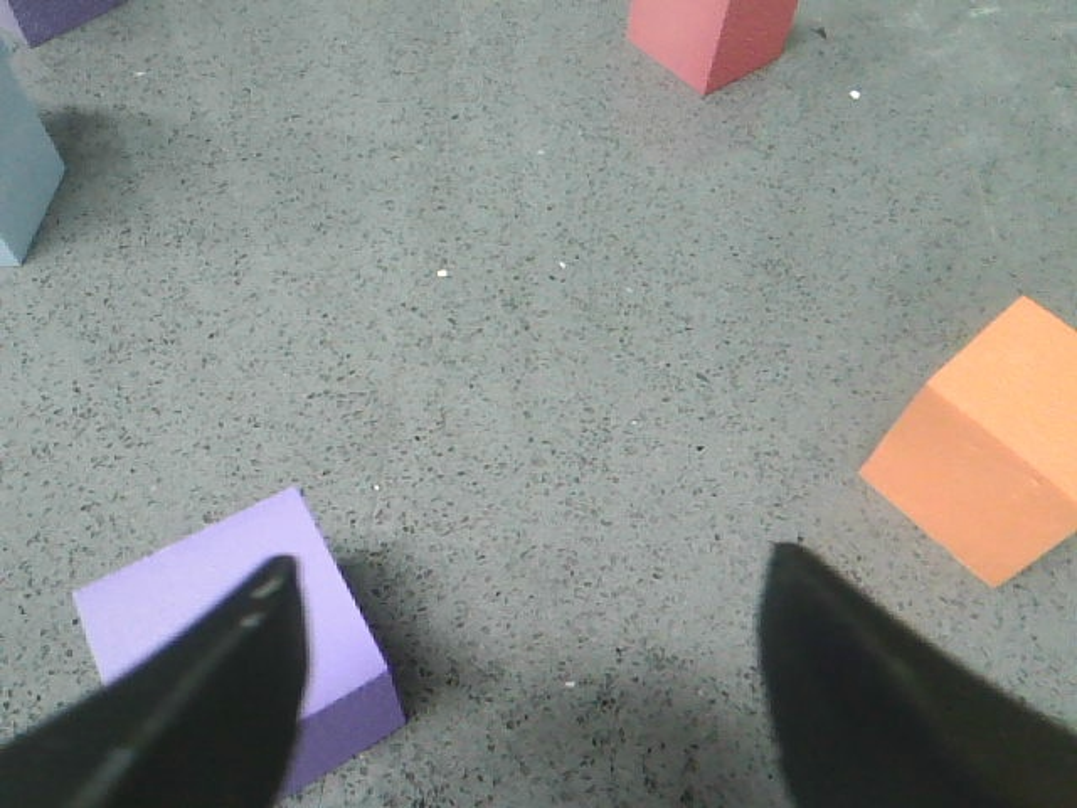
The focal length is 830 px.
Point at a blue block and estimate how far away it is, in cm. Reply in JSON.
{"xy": [31, 167], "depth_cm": 35.3}
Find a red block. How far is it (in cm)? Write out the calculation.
Pixel: (712, 42)
Edge pixels: (640, 47), (783, 47)
Size in the image = 783 - 640 = 143 px
True size ~ 7.7 cm
Depth = focal length * true size / size in the image = 830 * 7.7 / 143 = 44.7 cm
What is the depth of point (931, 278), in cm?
37.4
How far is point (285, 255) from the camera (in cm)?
36.0
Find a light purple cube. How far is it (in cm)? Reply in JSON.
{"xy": [137, 610], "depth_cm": 21.4}
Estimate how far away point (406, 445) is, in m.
0.312
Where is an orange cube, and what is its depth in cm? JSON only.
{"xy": [978, 462], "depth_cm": 26.7}
